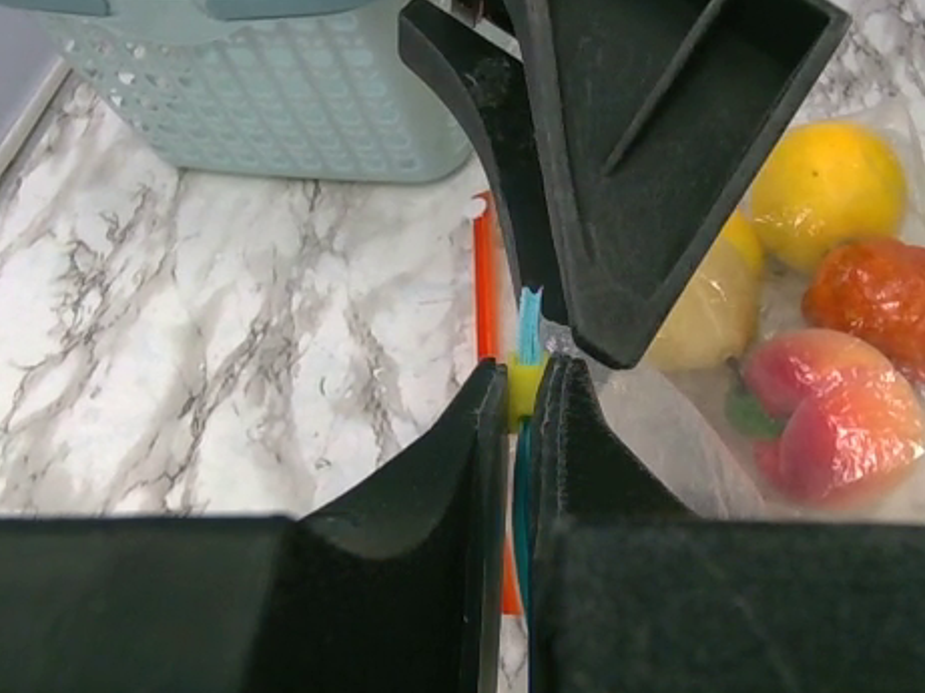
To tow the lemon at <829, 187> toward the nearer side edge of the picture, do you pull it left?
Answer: no
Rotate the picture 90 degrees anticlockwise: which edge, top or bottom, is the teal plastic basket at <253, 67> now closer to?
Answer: bottom
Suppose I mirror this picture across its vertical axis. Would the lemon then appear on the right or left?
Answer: left
